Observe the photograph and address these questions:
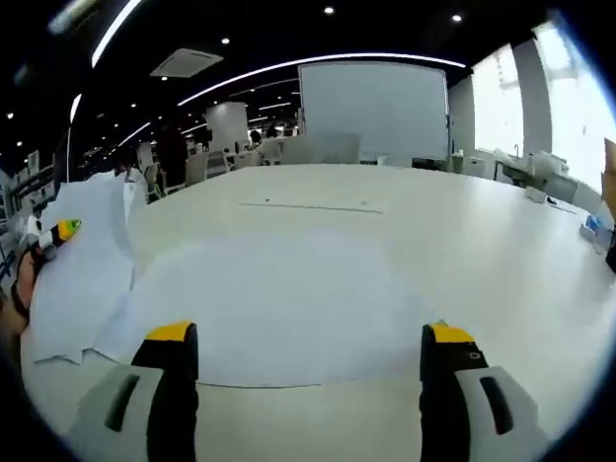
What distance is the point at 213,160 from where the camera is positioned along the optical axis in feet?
10.065

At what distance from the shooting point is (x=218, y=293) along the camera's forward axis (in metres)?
0.180

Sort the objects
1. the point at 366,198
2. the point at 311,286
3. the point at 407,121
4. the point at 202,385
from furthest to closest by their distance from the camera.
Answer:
the point at 407,121, the point at 366,198, the point at 311,286, the point at 202,385

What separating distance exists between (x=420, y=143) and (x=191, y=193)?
1203mm

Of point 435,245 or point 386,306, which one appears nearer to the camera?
point 386,306

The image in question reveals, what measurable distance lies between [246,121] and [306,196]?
495.2 cm

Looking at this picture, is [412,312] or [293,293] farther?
[293,293]

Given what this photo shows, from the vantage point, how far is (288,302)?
16.7 centimetres

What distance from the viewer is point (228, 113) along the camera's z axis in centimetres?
419.5

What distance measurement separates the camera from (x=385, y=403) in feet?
0.263

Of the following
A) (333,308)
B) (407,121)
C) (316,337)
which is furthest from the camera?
(407,121)

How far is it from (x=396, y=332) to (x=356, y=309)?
0.038m

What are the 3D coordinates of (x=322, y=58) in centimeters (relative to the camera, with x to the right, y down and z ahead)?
(26.7, -331.7, 297.6)

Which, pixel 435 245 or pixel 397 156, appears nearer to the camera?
pixel 435 245

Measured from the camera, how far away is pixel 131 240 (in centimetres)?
31.3

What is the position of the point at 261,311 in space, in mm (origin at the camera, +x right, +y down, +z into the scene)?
(-38, 66, 158)

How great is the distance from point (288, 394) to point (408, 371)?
0.074m

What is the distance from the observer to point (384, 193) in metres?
0.447

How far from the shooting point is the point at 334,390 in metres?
0.094

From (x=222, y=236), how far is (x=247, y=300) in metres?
0.155

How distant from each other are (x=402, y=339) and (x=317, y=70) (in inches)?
51.20

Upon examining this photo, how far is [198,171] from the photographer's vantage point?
6.674ft

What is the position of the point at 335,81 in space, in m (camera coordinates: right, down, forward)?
(0.153, -0.856, 0.959)
